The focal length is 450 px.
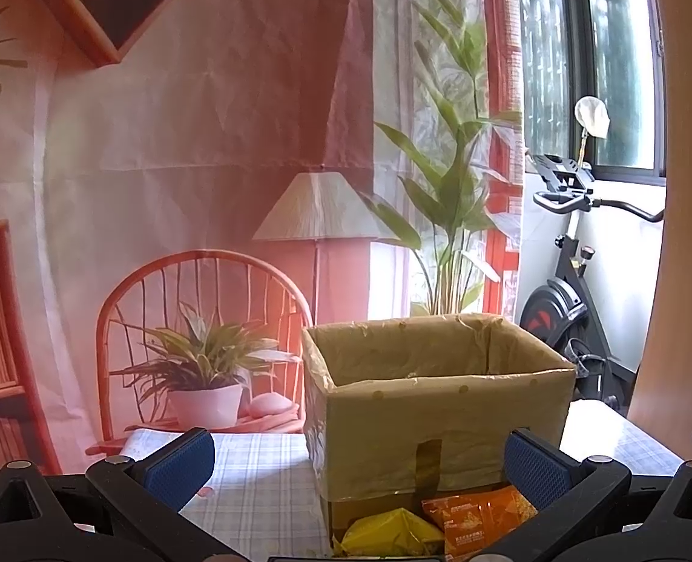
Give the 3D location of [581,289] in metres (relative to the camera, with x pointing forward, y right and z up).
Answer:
(1.452, 0.832, -0.015)

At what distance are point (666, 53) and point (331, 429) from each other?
0.868 m

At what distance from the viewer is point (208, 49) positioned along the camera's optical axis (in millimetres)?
661

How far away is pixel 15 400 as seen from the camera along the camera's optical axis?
62.2 cm

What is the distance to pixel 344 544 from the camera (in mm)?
370

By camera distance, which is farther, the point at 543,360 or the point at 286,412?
the point at 286,412

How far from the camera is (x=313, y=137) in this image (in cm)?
76.2

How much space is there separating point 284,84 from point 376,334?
451mm

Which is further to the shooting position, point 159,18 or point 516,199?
point 516,199

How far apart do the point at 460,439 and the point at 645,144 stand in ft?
5.821

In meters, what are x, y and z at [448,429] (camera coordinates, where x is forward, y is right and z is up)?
(0.446, 0.107, -0.153)

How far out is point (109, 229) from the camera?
2.166ft

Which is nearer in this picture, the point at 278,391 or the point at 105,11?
the point at 105,11

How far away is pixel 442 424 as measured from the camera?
1.453 ft

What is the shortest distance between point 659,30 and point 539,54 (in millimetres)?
694

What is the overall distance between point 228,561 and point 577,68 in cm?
241.8

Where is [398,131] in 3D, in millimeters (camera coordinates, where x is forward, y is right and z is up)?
(821, 96, 284)

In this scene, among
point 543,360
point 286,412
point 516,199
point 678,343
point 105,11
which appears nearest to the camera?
point 543,360

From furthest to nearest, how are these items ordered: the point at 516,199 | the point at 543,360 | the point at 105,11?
1. the point at 516,199
2. the point at 105,11
3. the point at 543,360

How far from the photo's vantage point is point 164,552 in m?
0.059

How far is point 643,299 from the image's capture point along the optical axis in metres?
1.436

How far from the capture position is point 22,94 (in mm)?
551

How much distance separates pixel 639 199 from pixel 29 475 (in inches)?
72.34
